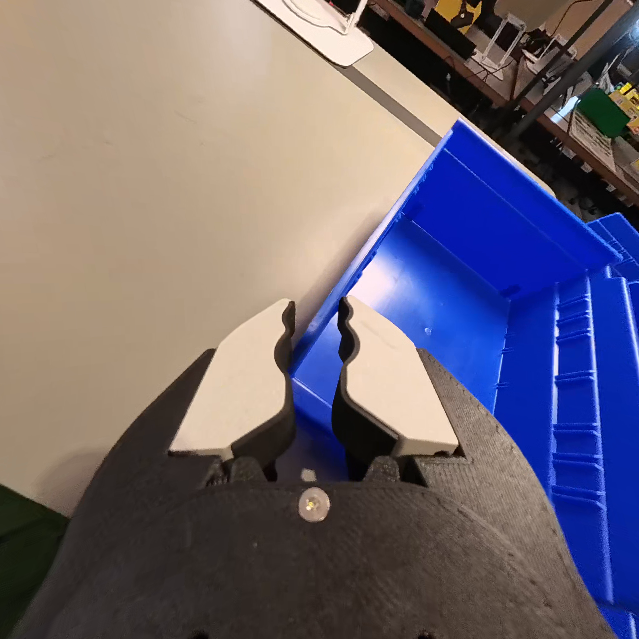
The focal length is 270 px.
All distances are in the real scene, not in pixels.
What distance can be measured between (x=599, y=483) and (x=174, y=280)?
1.028 ft

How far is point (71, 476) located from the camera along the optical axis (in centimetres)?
13.9

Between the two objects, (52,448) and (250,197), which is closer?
(52,448)

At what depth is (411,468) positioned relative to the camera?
0.202 ft

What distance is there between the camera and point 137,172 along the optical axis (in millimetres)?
220

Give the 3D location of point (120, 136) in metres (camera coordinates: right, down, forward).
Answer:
(-0.169, -0.154, 0.227)

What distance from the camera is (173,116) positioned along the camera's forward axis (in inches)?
10.11

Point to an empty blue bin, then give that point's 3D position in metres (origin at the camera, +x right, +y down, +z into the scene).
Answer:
(518, 221), at (0.212, -0.104, 0.286)

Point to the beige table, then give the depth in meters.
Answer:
(155, 173), 0.227 meters

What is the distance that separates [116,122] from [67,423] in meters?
0.244

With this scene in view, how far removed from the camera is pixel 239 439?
65mm

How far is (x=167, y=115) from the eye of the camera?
25.5 centimetres

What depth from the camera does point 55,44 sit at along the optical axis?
0.237m

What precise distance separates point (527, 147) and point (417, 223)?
5.662ft

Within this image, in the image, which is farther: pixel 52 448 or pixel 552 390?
pixel 552 390

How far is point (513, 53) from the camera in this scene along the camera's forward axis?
1.586 m

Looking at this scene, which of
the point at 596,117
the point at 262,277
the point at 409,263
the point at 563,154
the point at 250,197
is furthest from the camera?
the point at 596,117

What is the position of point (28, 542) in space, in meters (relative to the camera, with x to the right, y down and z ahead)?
(-0.136, 0.104, 0.125)

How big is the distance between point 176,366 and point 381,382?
0.149 m
